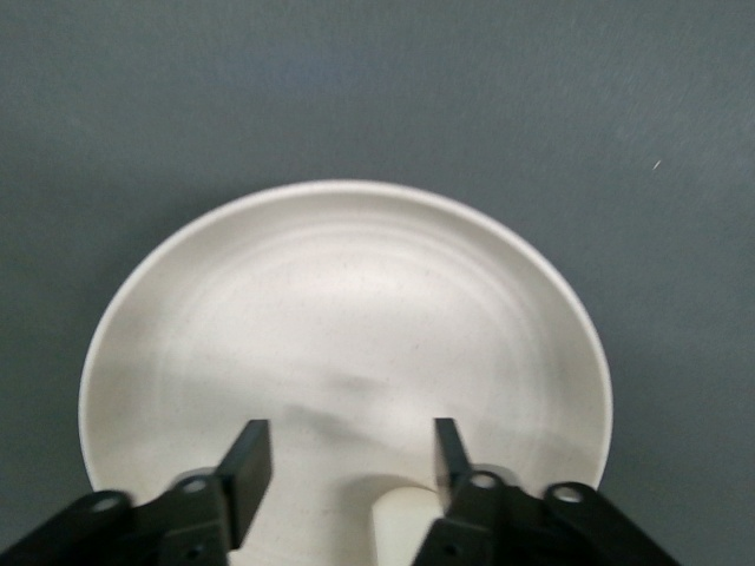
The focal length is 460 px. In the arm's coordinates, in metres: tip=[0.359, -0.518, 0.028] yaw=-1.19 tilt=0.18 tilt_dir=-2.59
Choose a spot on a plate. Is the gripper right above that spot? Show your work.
Plate: pixel (342, 307)
Where the gripper would land: (354, 410)
Gap right in the image ~ -0.003 m
Gap up in the image ~ 0.047 m
Image right, in the arm's axes = (cos(yaw), sin(yaw)) = (cos(-1.19), sin(-1.19)) = (0.372, -0.928)
Image up, in the arm's axes = (-sin(yaw), cos(yaw)) = (0.928, 0.372)
Move = gap right * image right + gap up * image up = -0.003 * (0.372, -0.928) + 0.047 * (0.928, 0.372) = (0.043, 0.020) m
Target = tip + move = (0.359, -0.518) + (0.043, 0.020) = (0.402, -0.498) m
Length of the move = sqrt(0.043**2 + 0.020**2) = 0.047 m
Lined up (within 0.02 m)? 0.047 >= 0.02, so no
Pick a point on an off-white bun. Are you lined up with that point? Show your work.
Off-white bun: pixel (407, 530)
Where the gripper would land: (354, 410)
Gap right in the image ~ 0.021 m
Gap up in the image ~ -0.048 m
Image right, in the arm's axes = (cos(yaw), sin(yaw)) = (cos(-1.19), sin(-1.19)) = (0.372, -0.928)
Image up, in the arm's axes = (-sin(yaw), cos(yaw)) = (0.928, 0.372)
Move = gap right * image right + gap up * image up = 0.021 * (0.372, -0.928) + (-0.048) * (0.928, 0.372) = (-0.037, -0.037) m
Target = tip + move = (0.359, -0.518) + (-0.037, -0.037) = (0.322, -0.555) m
Length of the move = sqrt((-0.037)**2 + (-0.037)**2) = 0.052 m
Lined up (within 0.02 m)? 0.052 >= 0.02, so no
